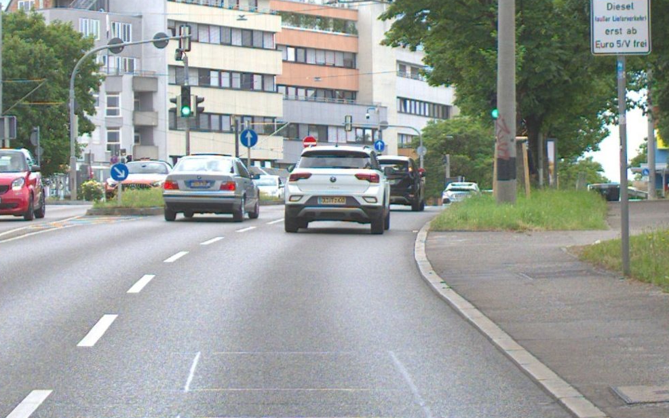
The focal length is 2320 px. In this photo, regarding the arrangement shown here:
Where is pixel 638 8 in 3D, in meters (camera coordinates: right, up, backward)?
(3.08, 2.02, -23.54)

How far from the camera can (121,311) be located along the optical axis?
67.1ft

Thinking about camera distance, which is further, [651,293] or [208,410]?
[651,293]

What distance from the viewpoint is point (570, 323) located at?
1872 cm

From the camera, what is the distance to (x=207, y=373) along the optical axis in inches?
601

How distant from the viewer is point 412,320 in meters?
19.8

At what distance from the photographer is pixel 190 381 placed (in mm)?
14849

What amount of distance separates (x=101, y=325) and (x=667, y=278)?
663 cm

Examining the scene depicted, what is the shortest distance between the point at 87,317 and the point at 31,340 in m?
1.98

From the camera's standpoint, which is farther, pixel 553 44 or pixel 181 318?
pixel 553 44

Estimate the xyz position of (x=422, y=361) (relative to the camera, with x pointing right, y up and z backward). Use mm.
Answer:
(609, -1044, -16104)

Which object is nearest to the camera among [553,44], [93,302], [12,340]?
[12,340]

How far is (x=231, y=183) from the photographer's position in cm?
4657

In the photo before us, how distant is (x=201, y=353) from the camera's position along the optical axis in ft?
54.5

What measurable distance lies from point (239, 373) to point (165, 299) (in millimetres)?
6427

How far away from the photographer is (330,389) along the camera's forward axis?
1431cm

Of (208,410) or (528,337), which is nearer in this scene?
(208,410)

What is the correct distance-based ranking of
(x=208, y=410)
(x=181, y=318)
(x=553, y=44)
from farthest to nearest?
1. (x=553, y=44)
2. (x=181, y=318)
3. (x=208, y=410)

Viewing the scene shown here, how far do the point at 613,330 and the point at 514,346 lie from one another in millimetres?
1347

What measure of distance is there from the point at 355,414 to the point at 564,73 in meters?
42.3

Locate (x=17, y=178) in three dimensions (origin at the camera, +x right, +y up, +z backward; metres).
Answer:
(-6.70, 0.63, -48.98)

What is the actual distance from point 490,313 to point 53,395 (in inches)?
271

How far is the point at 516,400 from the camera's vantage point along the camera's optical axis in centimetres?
1360
